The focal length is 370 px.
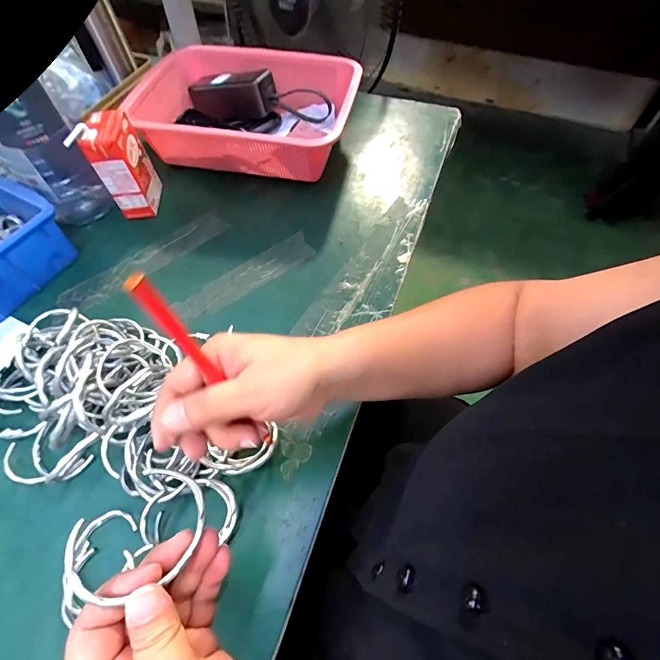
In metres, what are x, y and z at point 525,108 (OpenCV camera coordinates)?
(0.920, -1.040, 1.732)

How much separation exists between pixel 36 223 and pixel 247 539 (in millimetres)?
393

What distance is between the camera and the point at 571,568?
148 mm

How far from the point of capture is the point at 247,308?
0.408 metres

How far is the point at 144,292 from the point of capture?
0.175 m

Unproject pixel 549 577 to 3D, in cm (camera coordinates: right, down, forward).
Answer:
(8.9, 10.0, 14.9)

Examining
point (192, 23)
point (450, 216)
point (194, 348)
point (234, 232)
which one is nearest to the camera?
point (194, 348)

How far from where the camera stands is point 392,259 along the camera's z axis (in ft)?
1.464

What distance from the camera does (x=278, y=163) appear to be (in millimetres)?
489

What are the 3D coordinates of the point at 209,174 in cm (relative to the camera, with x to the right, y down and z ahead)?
(-17.5, -22.6, 53.6)

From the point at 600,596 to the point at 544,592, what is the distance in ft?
0.061

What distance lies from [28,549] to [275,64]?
0.646 meters

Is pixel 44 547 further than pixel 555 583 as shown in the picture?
Yes

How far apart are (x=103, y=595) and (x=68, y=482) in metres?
0.187

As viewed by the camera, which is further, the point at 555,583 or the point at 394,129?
the point at 394,129

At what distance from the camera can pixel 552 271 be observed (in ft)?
4.989

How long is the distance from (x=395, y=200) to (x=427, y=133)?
16.1 cm

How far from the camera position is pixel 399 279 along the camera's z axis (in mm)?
434

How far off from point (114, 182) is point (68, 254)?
10.2 centimetres

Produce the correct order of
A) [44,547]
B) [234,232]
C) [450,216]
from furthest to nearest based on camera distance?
[450,216] → [234,232] → [44,547]

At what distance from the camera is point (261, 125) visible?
1.778 ft

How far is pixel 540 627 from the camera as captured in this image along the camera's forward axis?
140 mm

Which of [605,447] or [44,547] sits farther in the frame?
[44,547]
